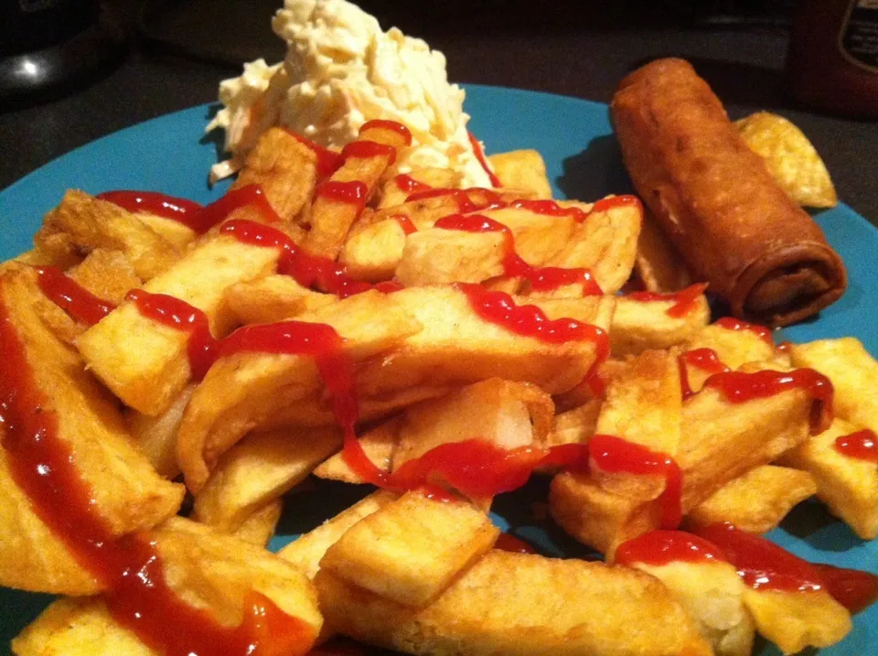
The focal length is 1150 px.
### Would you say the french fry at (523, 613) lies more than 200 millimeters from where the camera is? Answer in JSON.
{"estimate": true}

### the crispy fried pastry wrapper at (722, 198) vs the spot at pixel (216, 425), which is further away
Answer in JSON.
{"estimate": "crispy fried pastry wrapper at (722, 198)"}

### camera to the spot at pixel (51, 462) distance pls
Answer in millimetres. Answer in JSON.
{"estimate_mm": 243}

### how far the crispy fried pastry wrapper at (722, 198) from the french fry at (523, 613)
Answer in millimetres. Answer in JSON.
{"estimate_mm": 155}

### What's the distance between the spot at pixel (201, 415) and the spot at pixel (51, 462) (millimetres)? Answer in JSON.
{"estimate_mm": 33}

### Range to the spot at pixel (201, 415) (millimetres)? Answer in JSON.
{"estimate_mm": 258}

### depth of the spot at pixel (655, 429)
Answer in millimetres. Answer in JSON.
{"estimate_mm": 268}

